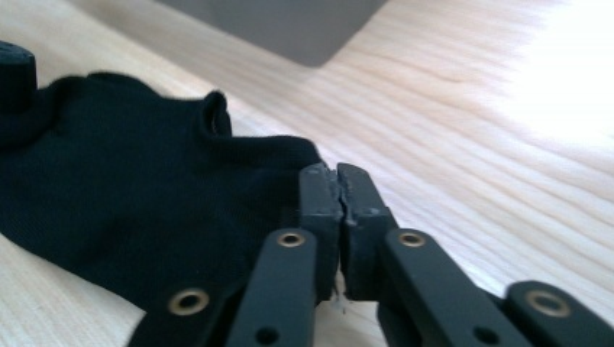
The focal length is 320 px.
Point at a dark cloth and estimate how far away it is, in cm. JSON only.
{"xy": [145, 198], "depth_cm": 13.0}
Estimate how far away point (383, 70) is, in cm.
16.5
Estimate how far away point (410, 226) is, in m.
0.124
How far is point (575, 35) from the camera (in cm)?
16.1
